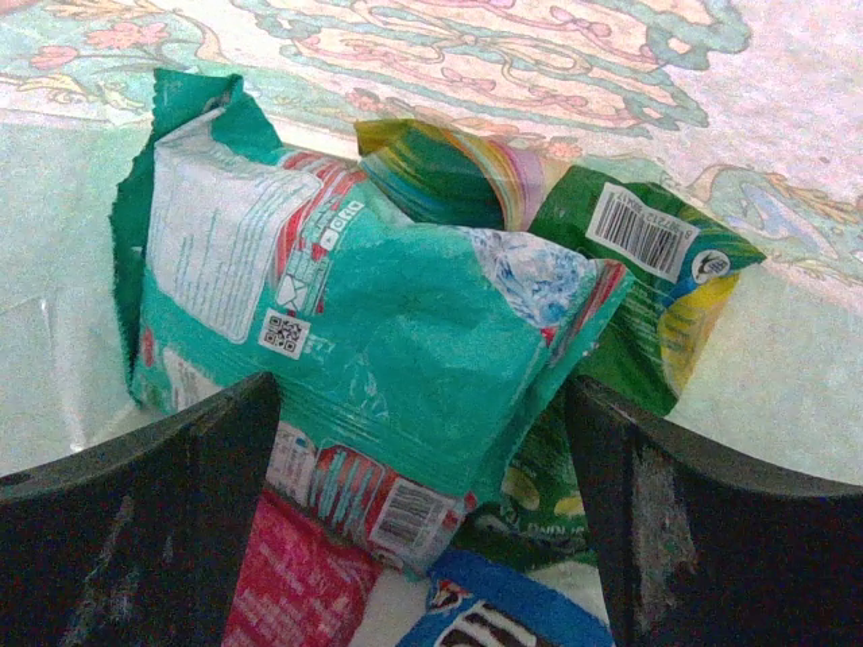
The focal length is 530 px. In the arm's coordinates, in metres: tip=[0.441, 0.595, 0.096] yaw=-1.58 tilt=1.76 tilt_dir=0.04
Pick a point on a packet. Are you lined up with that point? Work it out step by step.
Packet: at (414, 343)
Spot straight below the gripper: (430, 379)
Gap right in the picture: about -0.007 m
Gap up in the picture: about 0.000 m
Picture right, in the arm's axes = (cos(yaw), sin(yaw)) = (cos(-1.58), sin(-1.58)) = (-0.009, -1.000)
Picture up, in the arm's axes = (-sin(yaw), cos(yaw)) = (1.000, -0.009)
Move = gap right * picture right + gap up * picture up = -0.007 * (-0.009, -1.000) + 0.000 * (1.000, -0.009) = (0.000, 0.007) m
New position = tip + move = (0.441, 0.595) + (0.000, 0.007) = (0.441, 0.602) m
Length of the move = sqrt(0.000^2 + 0.007^2) = 0.007 m
Lined up (within 0.02 m)? 0.007 < 0.02, so yes
